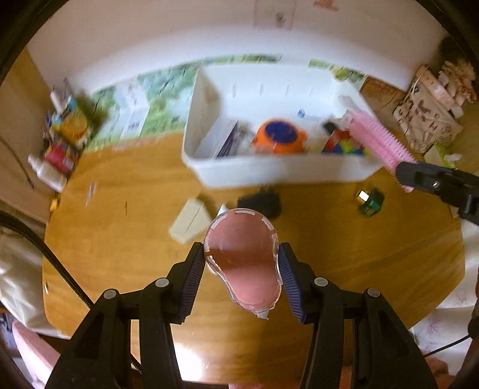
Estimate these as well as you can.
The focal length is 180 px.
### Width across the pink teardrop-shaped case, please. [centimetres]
4.1

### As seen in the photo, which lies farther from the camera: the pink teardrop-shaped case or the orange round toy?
orange round toy

